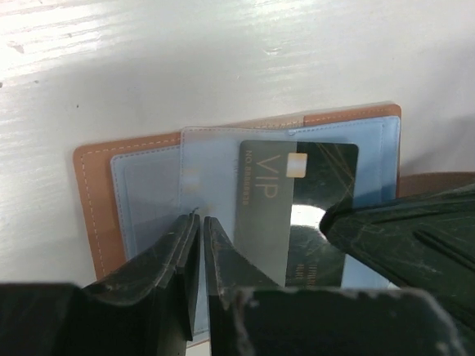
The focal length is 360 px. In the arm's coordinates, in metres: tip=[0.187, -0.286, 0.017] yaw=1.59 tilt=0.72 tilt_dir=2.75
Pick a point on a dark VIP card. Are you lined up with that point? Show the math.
Dark VIP card: pixel (296, 175)
Where the gripper would land if lowered vertically: (193, 215)
Error right in the picture ≈ 0.047 m
Error up in the picture ≈ 0.016 m
Picture right, in the arm's axes = (cos(yaw), sin(yaw)) = (cos(1.59), sin(1.59)) = (-0.019, 1.000)
Picture up, in the arm's axes = (-sin(yaw), cos(yaw)) = (-1.000, -0.019)
Move = error right × picture right + error up × picture up = 0.047 × (-0.019, 1.000) + 0.016 × (-1.000, -0.019) = (-0.017, 0.047) m
New position = tip + move = (0.187, -0.286) + (-0.017, 0.047) = (0.170, -0.239) m
Length of the move = √((-0.017)² + 0.047²) = 0.050 m
Lined up (within 0.02 m)? 0.050 ≥ 0.02, so no
